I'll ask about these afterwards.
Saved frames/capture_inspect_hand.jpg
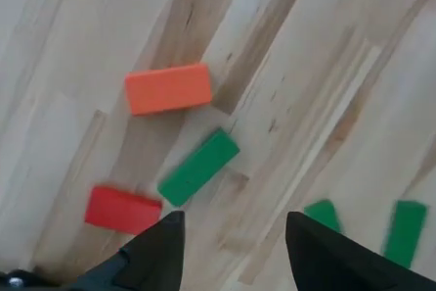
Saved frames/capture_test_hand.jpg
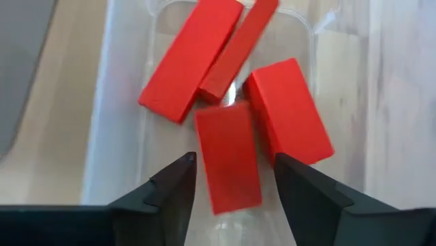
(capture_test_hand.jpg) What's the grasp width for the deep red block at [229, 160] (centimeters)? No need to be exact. 3 cm
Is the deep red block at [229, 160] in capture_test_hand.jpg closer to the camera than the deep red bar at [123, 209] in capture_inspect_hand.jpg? Yes
